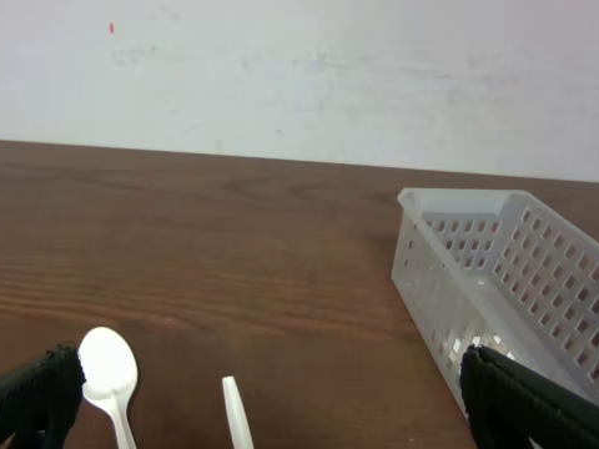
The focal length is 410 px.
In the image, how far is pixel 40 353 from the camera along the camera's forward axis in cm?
27.6

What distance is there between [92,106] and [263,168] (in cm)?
25.3

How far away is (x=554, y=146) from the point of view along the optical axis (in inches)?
24.76

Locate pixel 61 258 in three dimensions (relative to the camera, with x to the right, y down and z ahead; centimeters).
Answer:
(-22.4, 3.2, 36.3)

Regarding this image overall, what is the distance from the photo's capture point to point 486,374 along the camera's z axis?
8.8cm

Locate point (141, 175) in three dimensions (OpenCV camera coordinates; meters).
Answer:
(-0.210, -0.065, 0.521)

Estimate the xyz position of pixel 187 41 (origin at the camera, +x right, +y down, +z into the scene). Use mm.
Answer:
(-142, -232, 502)

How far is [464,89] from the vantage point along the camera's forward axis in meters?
0.568

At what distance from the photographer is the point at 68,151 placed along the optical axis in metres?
0.555

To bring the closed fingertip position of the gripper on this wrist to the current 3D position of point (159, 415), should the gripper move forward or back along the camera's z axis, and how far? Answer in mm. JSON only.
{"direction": "forward", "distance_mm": 159}

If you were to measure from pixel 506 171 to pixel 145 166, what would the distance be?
1.768 feet

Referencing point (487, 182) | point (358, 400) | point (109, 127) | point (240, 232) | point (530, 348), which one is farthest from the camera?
point (487, 182)

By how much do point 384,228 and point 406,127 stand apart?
0.609 feet

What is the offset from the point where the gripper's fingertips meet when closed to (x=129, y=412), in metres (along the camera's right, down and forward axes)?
(-0.102, 0.088, 0.157)

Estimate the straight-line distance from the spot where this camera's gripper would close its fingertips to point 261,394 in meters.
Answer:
0.203

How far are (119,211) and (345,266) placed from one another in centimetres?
25.7

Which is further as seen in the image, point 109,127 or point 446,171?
point 446,171

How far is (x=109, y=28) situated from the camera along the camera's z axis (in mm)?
487

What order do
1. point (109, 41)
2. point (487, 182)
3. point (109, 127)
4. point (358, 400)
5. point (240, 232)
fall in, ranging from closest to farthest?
point (358, 400), point (240, 232), point (109, 41), point (109, 127), point (487, 182)

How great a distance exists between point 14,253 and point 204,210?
0.643ft

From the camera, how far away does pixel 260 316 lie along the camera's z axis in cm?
34.0

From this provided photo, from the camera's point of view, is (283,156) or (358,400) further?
(283,156)

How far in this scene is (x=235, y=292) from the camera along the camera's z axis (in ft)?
1.179

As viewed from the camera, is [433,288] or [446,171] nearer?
[433,288]

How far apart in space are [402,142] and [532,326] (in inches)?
12.90

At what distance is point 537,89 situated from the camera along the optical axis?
22.70 inches

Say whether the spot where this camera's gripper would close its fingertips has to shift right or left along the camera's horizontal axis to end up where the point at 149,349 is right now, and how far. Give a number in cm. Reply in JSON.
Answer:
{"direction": "left", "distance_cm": 10.4}
